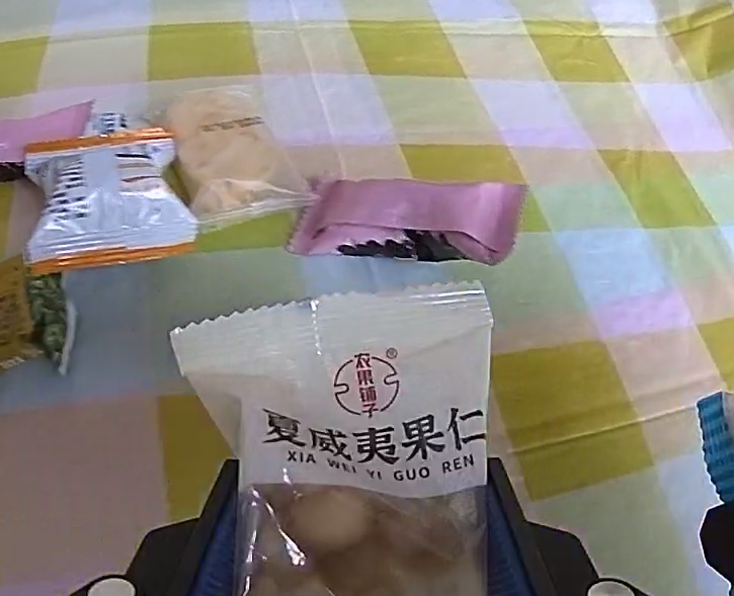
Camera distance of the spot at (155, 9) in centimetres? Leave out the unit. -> 31.7
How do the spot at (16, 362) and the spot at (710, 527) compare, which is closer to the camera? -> spot at (710, 527)
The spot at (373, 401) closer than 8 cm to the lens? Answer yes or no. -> No
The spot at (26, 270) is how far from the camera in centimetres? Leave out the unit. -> 18.2
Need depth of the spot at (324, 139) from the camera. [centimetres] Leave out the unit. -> 27.5
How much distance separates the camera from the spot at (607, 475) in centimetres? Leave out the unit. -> 20.6
